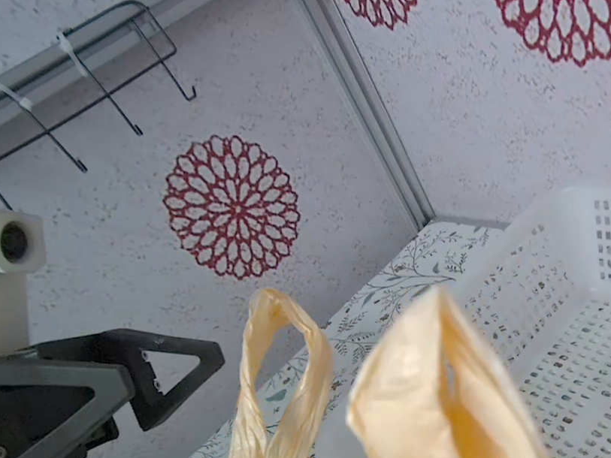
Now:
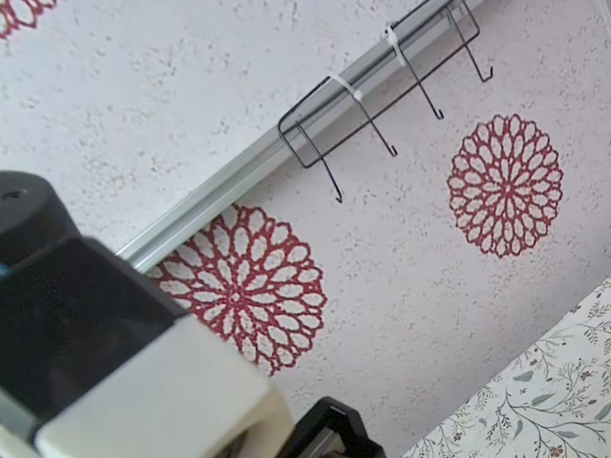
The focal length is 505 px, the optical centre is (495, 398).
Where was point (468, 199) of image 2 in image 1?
[192, 219]
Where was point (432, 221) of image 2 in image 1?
[150, 243]
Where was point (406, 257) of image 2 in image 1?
[121, 282]
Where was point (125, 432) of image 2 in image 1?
moved
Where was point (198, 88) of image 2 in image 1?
out of view
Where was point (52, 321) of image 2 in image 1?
moved
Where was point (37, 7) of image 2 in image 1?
out of view
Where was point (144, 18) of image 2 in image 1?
out of view
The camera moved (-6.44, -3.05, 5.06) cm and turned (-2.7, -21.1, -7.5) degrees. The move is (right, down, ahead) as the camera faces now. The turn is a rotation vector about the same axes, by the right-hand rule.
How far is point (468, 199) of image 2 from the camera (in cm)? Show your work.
In image 1: (192, 219)
Lens distortion: small, but non-square pixels can throw off triangulation
Estimated depth: about 67.9 cm
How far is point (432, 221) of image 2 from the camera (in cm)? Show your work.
In image 1: (150, 243)
Lens distortion: small, but non-square pixels can throw off triangulation
Estimated depth: about 67.1 cm
